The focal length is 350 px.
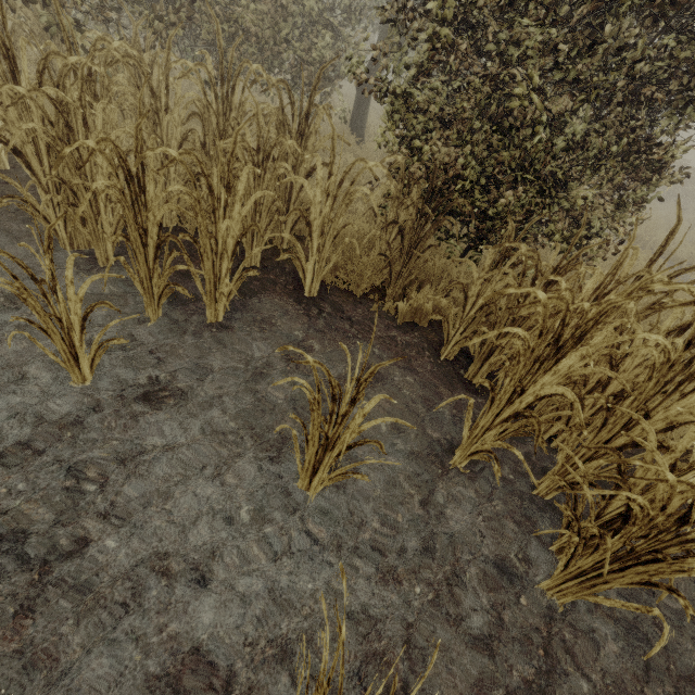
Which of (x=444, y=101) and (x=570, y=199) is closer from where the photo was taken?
(x=570, y=199)

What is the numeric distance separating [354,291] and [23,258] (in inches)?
127

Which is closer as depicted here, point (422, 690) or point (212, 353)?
point (422, 690)

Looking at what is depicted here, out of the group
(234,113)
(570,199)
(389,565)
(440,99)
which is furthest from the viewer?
(234,113)

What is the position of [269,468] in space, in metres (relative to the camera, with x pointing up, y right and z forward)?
(-0.82, -0.52, 2.34)

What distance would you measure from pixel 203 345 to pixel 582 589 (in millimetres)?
3105

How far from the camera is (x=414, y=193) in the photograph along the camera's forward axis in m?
3.66

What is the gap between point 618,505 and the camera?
203 cm

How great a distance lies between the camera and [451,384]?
3.45m

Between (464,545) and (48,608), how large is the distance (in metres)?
2.25

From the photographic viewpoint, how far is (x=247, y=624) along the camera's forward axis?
1.72m

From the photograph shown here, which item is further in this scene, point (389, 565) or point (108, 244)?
point (108, 244)

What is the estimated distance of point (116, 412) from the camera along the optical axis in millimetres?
2348

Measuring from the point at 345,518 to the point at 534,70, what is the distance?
3.79m

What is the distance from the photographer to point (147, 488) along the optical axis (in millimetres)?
2053

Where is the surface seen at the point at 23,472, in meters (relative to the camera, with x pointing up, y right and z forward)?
(-0.70, -1.82, 1.95)

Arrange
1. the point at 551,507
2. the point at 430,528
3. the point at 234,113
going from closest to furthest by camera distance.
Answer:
the point at 430,528
the point at 551,507
the point at 234,113

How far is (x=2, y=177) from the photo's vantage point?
278 centimetres

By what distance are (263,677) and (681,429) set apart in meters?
4.26

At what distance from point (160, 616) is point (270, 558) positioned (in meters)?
0.56

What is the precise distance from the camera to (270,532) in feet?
6.73

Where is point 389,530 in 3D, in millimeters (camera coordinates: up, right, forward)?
(-1180, 270, 2240)

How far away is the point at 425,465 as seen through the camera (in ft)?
8.78
